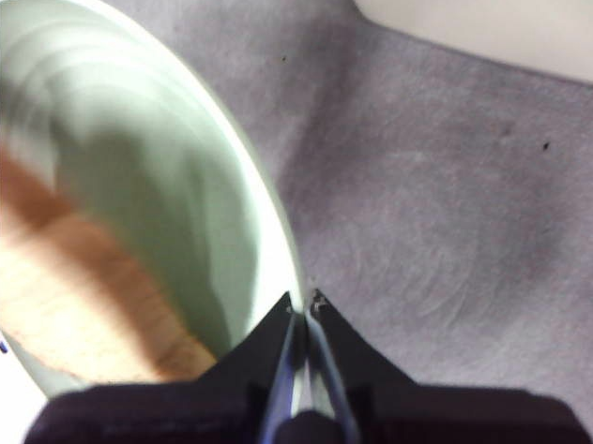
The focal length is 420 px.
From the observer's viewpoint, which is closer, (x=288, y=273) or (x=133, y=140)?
(x=288, y=273)

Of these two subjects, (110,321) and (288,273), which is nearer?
(288,273)

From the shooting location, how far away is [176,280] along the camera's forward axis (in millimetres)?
178

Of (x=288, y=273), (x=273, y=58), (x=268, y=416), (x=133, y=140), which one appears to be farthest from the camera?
(x=273, y=58)

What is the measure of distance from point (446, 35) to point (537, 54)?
0.180ft

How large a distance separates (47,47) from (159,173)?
0.203ft

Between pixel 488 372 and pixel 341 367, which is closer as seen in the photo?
pixel 341 367

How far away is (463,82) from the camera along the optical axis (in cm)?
28.4

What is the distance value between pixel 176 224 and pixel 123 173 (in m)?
0.032

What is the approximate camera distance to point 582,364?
0.226m

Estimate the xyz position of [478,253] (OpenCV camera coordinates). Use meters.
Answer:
(0.111, 0.019, 0.259)

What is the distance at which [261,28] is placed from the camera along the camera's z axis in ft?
1.244

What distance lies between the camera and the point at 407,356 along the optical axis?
10.27 inches

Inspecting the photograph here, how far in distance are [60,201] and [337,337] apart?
12.5cm

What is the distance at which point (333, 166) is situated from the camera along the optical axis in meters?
0.305

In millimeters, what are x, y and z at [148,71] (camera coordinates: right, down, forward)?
(-53, -54, 154)

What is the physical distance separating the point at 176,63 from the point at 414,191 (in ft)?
0.632

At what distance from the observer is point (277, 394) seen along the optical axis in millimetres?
85

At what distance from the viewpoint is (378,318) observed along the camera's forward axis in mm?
272

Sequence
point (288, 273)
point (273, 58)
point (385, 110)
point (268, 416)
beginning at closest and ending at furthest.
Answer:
1. point (268, 416)
2. point (288, 273)
3. point (385, 110)
4. point (273, 58)

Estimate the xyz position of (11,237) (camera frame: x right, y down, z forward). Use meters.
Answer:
(-0.102, 0.006, 0.153)

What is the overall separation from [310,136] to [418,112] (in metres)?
0.081

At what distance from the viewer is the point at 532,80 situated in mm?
267
